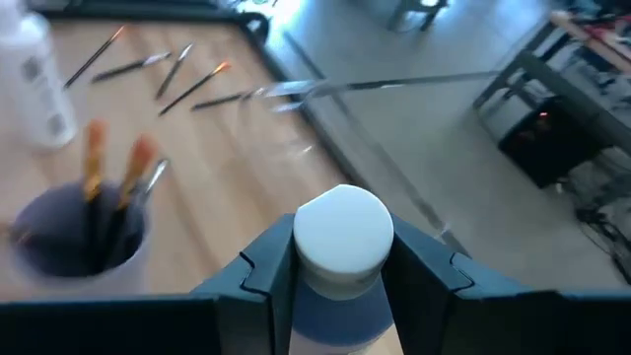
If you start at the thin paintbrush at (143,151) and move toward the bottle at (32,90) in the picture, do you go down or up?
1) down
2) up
2)
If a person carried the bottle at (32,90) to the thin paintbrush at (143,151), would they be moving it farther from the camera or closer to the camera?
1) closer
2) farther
1)
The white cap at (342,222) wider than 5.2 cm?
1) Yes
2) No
2)
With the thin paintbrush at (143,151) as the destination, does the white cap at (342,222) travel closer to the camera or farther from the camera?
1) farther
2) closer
1)
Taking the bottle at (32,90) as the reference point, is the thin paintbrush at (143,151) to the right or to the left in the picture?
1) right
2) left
1)
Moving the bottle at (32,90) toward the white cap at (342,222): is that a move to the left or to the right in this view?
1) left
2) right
2)
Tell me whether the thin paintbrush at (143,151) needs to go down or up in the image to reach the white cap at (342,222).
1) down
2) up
1)
